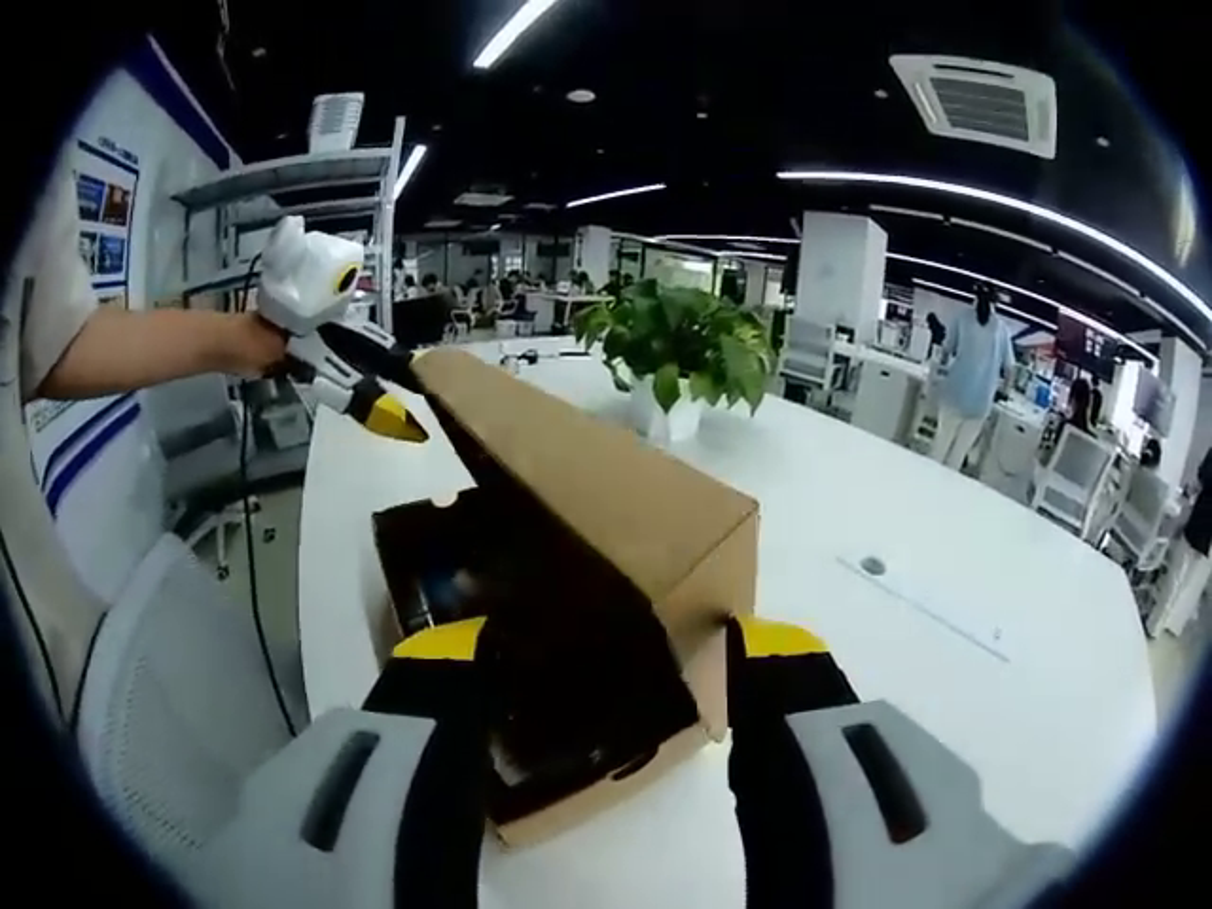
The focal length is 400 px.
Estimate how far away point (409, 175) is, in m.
3.726
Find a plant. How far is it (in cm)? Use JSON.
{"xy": [671, 332], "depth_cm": 62.1}
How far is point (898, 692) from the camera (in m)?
0.241
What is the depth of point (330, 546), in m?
0.390
